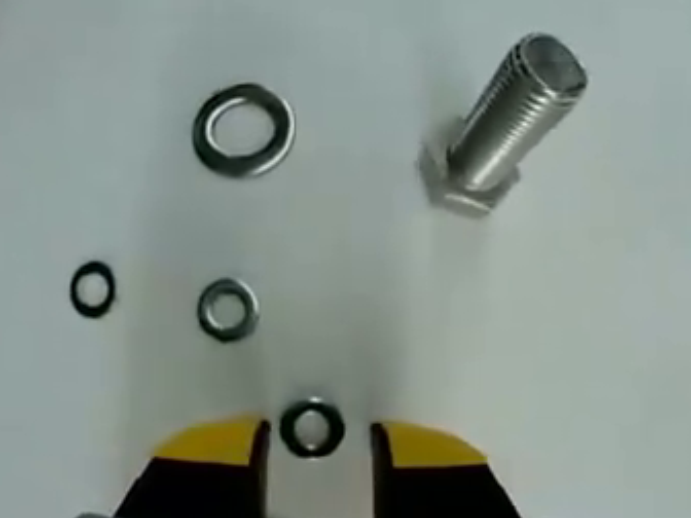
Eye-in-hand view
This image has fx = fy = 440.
| width across the small washer at (227, 307) | 0.8 inches |
| the small washer at (227, 307) vs the upright bolt at (511, 122) farther | The small washer |
| range the upright bolt at (511, 122) to the small washer at (227, 307) | 3.7 inches |
